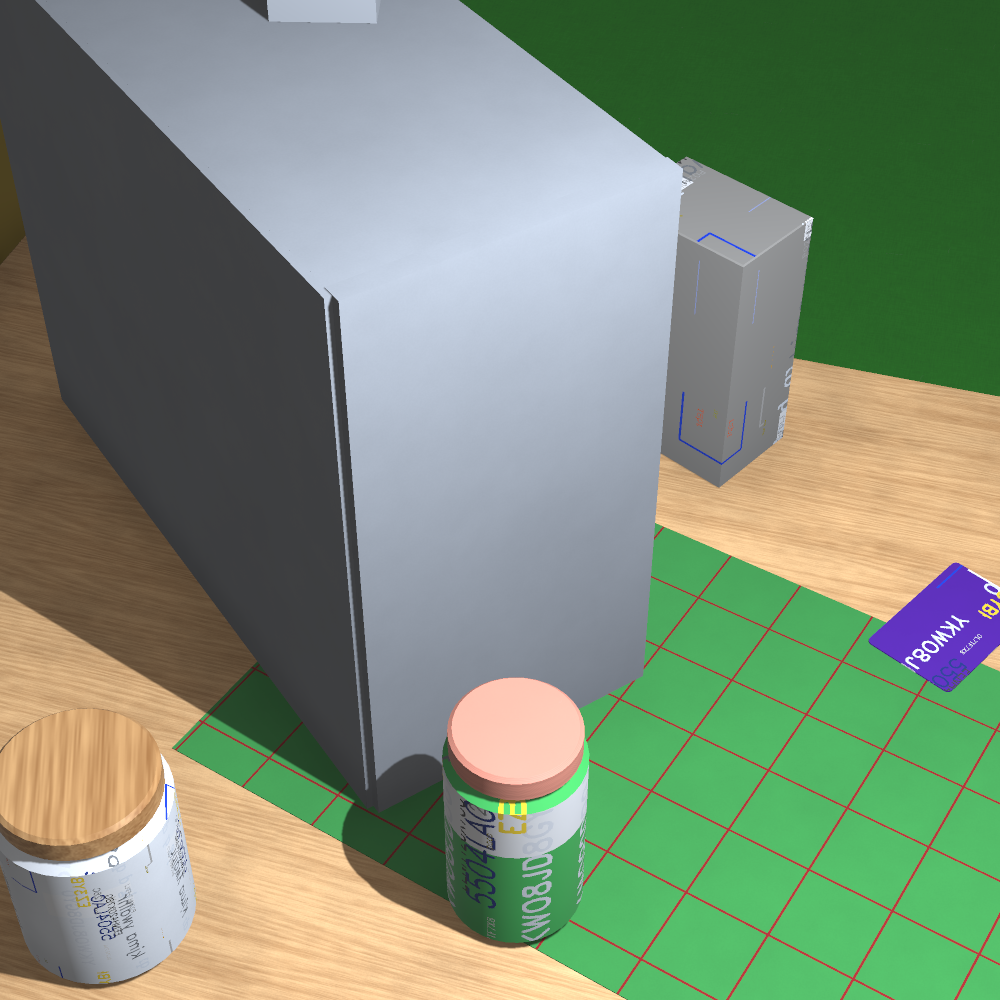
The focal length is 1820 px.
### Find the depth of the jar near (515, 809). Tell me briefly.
790 millimeters, roughly.

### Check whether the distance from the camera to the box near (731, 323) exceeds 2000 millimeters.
no

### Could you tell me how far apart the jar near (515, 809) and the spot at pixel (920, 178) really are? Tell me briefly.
About 1877 millimeters, straight-line.

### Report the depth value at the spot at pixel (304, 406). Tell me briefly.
The camera is 768 millimeters from the spot at pixel (304, 406).

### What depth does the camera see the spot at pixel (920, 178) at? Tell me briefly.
The camera is 2485 millimeters from the spot at pixel (920, 178).

